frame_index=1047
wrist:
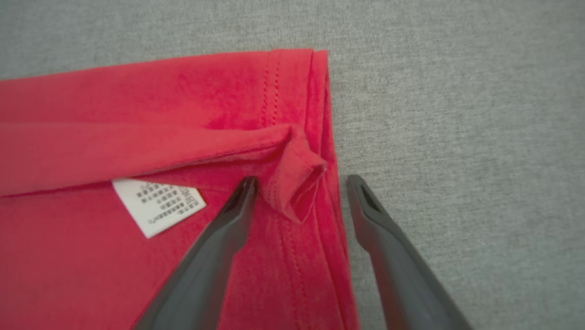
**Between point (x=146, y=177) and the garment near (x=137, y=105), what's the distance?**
3.4cm.

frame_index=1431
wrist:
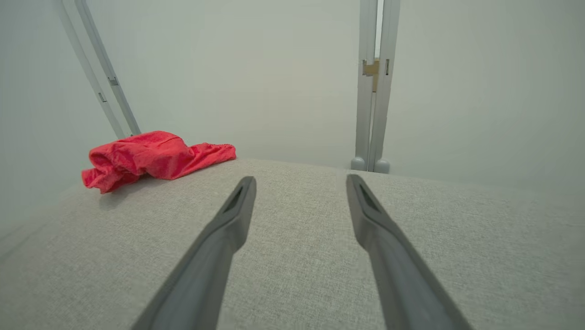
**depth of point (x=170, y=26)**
68.9cm.

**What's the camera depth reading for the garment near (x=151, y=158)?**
35.9cm.

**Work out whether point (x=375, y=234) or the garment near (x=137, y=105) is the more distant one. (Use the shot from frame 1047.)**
The garment near (x=137, y=105).

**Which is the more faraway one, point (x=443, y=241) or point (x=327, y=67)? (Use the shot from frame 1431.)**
Point (x=327, y=67).

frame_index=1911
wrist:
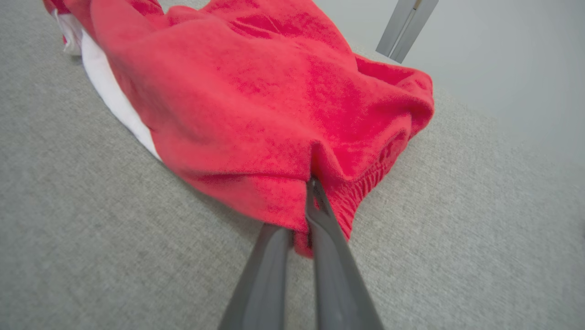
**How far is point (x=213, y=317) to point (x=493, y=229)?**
18.3cm.

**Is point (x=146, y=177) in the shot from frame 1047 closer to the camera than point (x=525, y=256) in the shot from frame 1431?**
Yes.

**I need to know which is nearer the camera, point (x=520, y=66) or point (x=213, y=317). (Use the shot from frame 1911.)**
Point (x=213, y=317).

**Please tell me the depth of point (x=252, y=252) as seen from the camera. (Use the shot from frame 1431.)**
23.4cm.

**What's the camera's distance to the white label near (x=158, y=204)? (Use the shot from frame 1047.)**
9.5cm.

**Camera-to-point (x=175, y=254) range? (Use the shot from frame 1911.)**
11.0cm.

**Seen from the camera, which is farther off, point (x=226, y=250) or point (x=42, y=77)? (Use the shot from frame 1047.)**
Point (x=42, y=77).

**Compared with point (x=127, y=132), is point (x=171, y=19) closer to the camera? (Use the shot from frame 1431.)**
Yes.

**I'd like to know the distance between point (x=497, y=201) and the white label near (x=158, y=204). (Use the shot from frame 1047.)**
14.6cm.

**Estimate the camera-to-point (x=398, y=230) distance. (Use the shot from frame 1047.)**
7.5cm.

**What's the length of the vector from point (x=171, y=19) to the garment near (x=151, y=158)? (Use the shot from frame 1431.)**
55.6cm.

